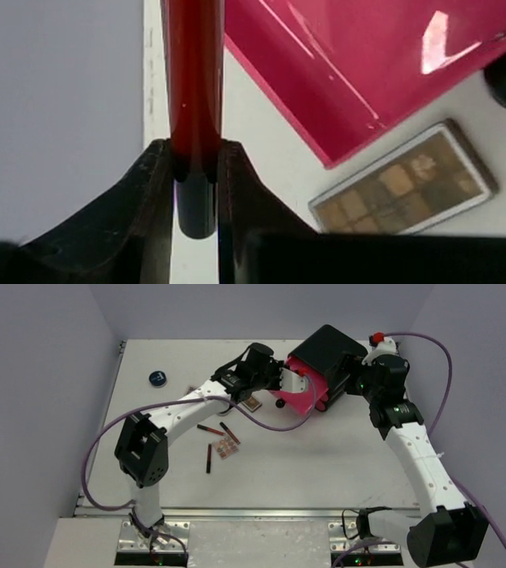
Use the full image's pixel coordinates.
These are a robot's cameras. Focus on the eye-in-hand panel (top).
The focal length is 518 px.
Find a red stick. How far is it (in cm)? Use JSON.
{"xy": [193, 57], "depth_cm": 10.9}
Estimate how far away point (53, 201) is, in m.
0.51
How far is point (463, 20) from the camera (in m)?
0.19
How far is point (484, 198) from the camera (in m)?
0.29
